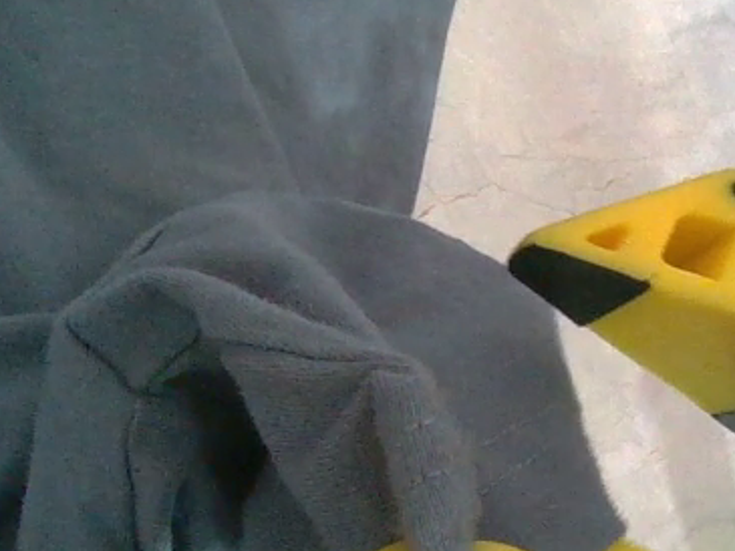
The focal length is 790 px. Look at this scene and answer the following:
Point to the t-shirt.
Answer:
(216,348)

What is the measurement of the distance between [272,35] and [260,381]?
0.193 meters

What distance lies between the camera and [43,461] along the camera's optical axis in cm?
14.7

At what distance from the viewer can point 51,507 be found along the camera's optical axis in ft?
0.474

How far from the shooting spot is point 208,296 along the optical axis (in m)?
0.130

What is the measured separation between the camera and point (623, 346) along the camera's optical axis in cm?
14.7

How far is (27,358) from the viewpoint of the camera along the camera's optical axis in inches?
7.77

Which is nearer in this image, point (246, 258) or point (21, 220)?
point (246, 258)

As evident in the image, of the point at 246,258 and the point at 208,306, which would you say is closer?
the point at 208,306

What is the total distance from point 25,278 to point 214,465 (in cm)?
9.4

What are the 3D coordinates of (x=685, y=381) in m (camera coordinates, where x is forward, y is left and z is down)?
(0.149, -0.062, 0.021)

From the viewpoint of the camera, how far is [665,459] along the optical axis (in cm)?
41.2

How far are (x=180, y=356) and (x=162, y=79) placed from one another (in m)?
0.126

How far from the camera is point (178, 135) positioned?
0.792ft

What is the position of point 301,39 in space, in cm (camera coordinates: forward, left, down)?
(29.0, 2.3, -8.5)

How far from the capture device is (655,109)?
0.450 m

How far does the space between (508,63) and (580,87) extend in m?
0.057
